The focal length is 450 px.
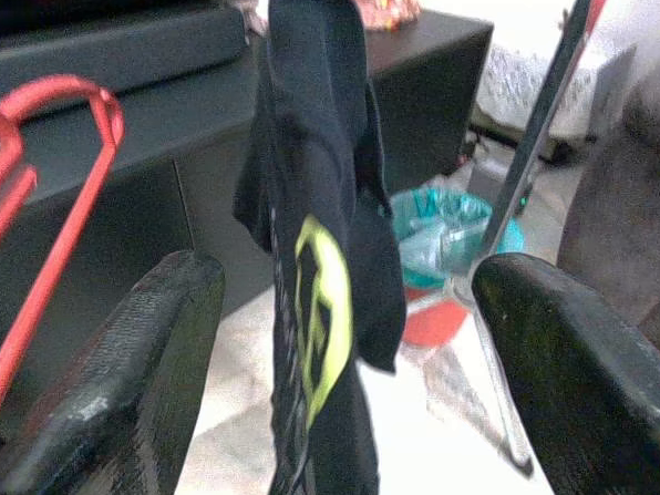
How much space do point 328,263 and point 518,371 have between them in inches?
3.24

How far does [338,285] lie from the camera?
0.151 metres

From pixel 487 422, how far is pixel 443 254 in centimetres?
35.1

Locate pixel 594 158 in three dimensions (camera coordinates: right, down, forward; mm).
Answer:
(506, -170, 865)

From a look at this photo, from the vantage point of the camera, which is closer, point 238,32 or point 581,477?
point 581,477

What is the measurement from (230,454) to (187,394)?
2.697 ft

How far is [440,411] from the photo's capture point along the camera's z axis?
0.895 m

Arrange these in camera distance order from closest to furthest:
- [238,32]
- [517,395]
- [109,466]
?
[109,466]
[517,395]
[238,32]

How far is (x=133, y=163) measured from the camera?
0.489 m

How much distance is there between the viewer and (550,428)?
0.240 feet

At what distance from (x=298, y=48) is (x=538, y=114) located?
0.434 meters

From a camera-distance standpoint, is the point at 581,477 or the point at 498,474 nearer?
the point at 581,477

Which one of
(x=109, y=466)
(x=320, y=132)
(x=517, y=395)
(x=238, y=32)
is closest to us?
(x=109, y=466)

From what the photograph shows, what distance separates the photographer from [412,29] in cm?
90.6

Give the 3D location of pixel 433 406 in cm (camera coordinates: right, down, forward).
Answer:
(20.6, 31.8, 90.2)

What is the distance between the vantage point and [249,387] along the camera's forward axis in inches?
35.68

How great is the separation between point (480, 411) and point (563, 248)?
0.384m

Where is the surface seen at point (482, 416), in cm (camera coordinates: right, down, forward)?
(29.9, 33.3, 89.0)

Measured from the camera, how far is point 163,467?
0.068 metres

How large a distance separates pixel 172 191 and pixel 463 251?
495mm

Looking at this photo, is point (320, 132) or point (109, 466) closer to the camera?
point (109, 466)

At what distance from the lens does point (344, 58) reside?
0.666 ft

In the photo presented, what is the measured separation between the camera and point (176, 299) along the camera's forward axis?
0.073m
